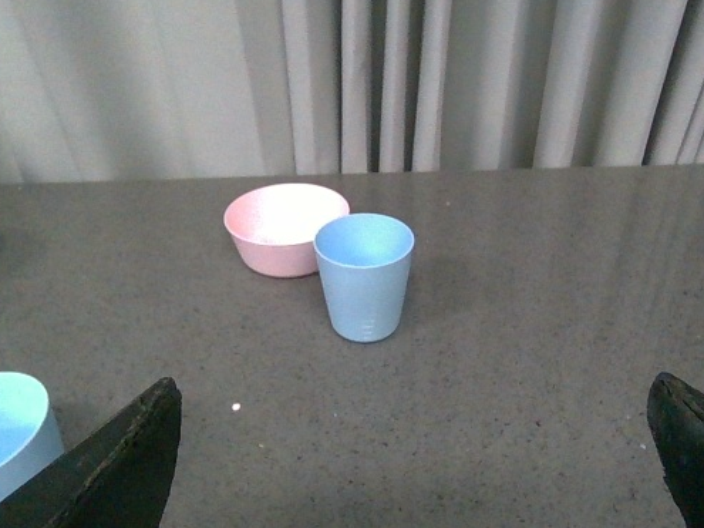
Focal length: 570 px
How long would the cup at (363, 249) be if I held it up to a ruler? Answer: approx. 0.103 metres
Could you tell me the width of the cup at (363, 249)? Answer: approx. 0.065 metres
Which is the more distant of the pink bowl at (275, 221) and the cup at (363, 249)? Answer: the pink bowl
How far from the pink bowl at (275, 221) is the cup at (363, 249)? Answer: approx. 0.151 metres
